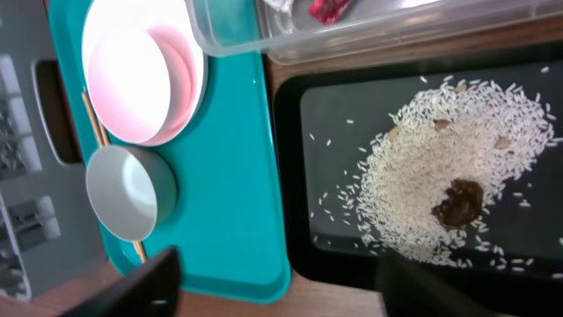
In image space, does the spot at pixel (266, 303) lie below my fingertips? yes
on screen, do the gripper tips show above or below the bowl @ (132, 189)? below
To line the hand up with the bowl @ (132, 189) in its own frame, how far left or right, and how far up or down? left: 20.2 cm, down: 13.0 cm
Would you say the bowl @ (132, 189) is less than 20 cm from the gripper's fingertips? no
